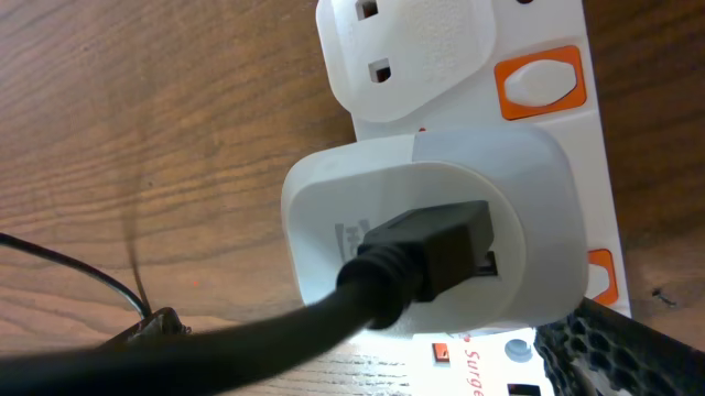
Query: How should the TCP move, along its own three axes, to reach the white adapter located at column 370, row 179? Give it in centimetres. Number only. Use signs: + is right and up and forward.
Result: [+0, +4, +0]
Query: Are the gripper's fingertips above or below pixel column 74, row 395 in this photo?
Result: above
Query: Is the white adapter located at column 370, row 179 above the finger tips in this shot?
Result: yes
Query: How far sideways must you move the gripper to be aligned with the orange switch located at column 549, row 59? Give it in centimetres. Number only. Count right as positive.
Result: +5
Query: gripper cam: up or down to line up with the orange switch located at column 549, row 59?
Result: up
